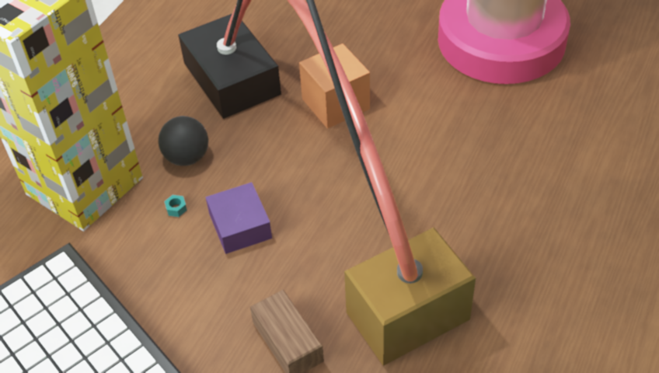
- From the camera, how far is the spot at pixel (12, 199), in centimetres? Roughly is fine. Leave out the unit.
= 80
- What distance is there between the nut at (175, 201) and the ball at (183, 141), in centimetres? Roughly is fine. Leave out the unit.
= 5
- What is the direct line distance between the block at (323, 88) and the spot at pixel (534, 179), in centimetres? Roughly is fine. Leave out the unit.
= 19
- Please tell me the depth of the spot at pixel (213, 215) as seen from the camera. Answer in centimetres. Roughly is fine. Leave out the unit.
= 75
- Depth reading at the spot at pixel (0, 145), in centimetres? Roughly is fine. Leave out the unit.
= 84
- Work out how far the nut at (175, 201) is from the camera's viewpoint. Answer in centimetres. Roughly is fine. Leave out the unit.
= 79
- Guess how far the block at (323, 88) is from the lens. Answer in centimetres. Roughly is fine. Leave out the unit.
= 81
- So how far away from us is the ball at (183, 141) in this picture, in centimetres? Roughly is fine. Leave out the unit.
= 79
